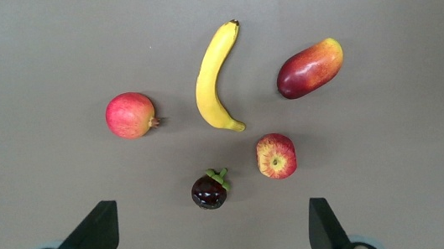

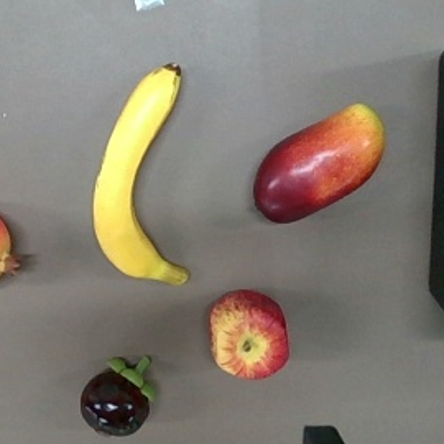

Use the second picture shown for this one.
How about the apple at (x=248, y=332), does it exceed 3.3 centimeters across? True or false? True.
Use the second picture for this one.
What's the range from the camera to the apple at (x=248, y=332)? 52.0 centimeters.
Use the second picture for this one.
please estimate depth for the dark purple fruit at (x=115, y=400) 54.8 centimeters.
